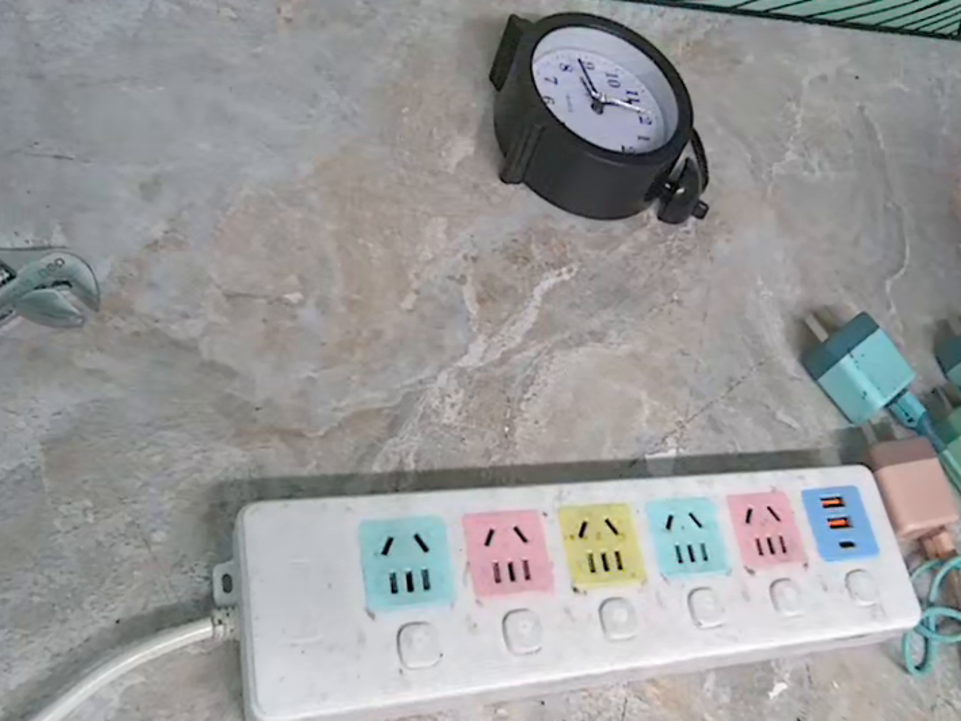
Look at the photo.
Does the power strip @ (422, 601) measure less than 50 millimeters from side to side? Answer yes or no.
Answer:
no
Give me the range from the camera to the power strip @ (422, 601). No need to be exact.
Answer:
about 348 millimeters
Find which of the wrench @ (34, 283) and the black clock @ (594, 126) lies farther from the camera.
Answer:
the black clock
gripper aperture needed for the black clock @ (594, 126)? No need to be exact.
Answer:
about 110 millimeters
